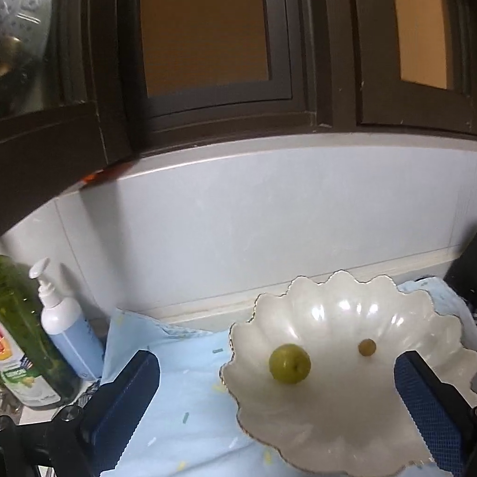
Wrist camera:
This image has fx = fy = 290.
width across the round green fruit at (x=290, y=364) (mm): 46
sensor-to-white pump bottle distance (mm): 271
the round green fruit at (x=290, y=364) camera range (mm): 300
sensor-to-light blue cloth distance (mm): 262
farther item, the small brownish fruit at (x=367, y=347) vs the white scalloped bowl: small brownish fruit
